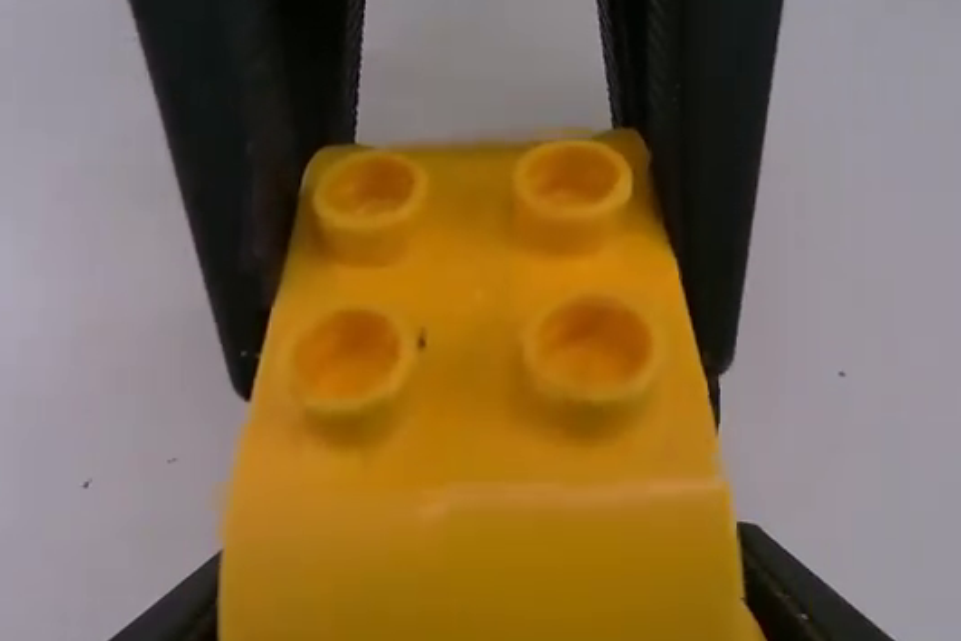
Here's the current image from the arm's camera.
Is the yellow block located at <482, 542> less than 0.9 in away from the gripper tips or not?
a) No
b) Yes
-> a) No
